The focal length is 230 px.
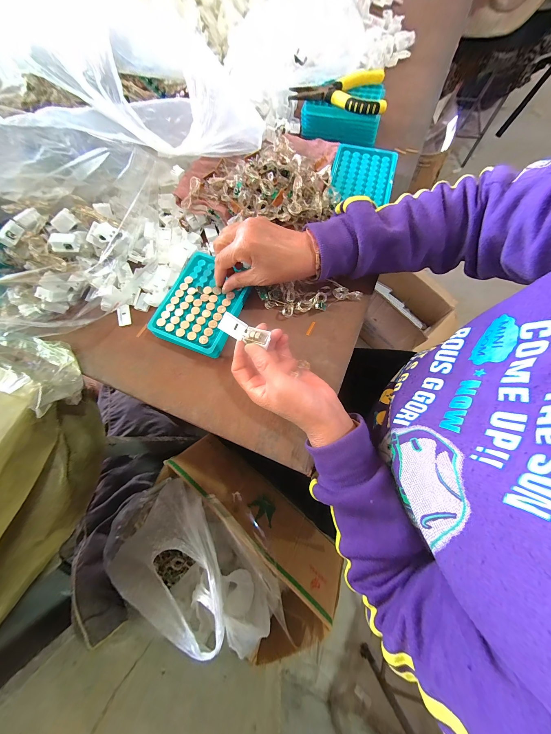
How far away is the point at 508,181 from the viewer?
0.757 ft

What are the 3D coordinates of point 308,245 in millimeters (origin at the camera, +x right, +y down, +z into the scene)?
(37, -135, 257)

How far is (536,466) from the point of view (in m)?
0.15

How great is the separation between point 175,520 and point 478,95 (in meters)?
2.43

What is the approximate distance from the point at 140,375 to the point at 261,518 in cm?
38.3

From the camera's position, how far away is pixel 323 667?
75.5 cm

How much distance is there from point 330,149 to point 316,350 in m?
0.38

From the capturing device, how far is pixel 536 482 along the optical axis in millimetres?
147

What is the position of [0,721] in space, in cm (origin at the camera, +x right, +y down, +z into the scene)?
(-41.8, 54.0, 35.2)

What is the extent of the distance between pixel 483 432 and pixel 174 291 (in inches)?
14.18

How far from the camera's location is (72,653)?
43.8cm

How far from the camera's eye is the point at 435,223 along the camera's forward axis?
250 mm

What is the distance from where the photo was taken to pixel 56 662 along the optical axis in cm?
42.3

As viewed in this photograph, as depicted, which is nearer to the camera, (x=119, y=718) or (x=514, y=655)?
(x=514, y=655)

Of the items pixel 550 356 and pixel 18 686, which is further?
pixel 18 686

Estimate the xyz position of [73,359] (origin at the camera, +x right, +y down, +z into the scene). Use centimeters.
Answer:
(-26.8, -1.1, 30.8)

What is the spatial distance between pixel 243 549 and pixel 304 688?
79.8 cm

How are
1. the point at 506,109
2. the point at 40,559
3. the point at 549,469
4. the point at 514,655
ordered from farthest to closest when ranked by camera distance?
1. the point at 506,109
2. the point at 40,559
3. the point at 549,469
4. the point at 514,655

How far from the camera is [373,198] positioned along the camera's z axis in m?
0.36

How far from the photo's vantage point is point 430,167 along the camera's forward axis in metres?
1.01

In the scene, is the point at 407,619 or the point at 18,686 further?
the point at 18,686

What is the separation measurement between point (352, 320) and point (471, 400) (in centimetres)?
15.6

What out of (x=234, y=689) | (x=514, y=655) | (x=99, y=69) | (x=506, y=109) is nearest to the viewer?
(x=514, y=655)
